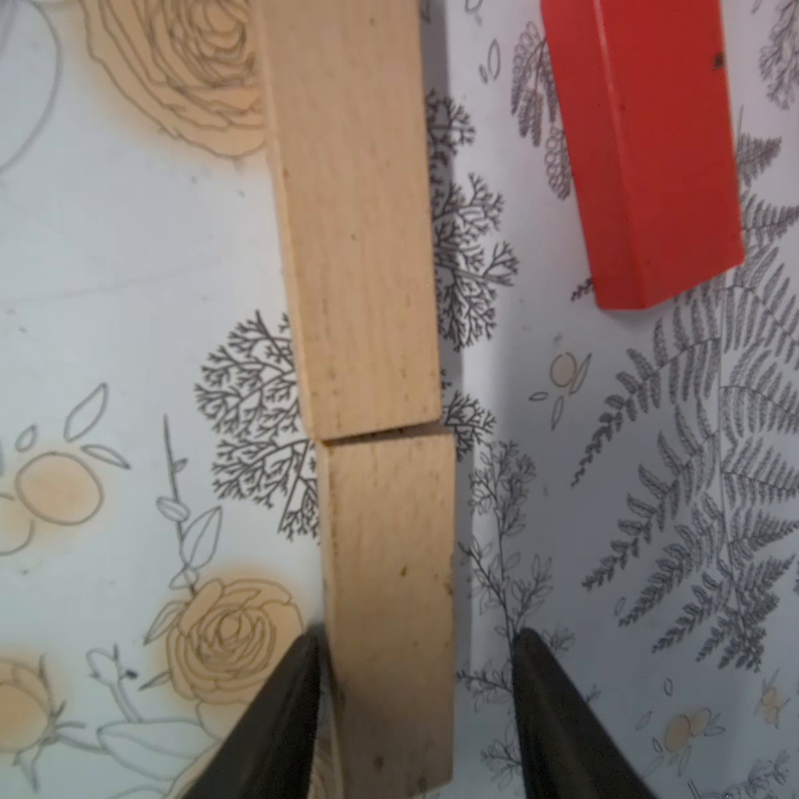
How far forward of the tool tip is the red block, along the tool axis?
3.9 cm
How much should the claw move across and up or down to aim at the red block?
4.6 cm to the right, 9.0 cm up
